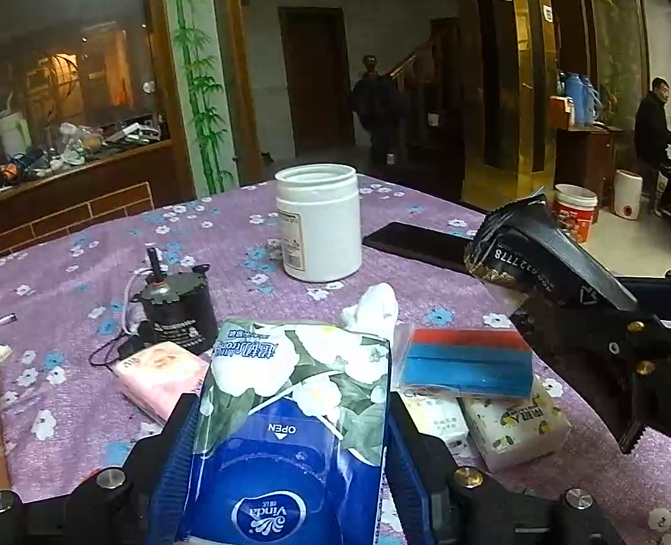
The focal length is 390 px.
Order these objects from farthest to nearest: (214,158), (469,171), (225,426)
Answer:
(469,171)
(214,158)
(225,426)

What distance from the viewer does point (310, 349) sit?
110 millimetres

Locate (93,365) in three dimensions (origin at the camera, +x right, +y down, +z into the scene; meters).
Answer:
(-0.207, 0.078, 0.287)

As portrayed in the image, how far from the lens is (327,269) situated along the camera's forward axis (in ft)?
1.309

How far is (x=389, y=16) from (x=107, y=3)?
15.419 feet

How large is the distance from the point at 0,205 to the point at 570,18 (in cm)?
345.3

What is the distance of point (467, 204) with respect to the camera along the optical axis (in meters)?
2.399

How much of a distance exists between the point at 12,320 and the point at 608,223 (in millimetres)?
3511

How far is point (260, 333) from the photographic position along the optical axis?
114 millimetres

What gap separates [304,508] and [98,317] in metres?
0.364

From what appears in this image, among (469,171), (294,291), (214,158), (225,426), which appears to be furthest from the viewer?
(469,171)

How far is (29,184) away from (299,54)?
4410 millimetres

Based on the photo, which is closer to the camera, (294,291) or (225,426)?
(225,426)

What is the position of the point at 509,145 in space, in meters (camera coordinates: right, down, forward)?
(1.003, -0.723, 2.012)

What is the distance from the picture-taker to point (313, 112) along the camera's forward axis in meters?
4.869

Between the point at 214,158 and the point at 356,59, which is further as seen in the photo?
the point at 356,59

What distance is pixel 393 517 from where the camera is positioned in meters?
0.173

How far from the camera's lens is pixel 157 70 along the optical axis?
1.072 meters

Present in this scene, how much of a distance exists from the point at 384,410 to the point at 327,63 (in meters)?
5.364

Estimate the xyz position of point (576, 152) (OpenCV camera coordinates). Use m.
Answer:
(1.694, -0.848, 2.284)

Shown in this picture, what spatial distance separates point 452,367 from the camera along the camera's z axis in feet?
0.730

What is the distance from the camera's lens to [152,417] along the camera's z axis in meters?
0.224

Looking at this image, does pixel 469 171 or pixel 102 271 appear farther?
pixel 469 171
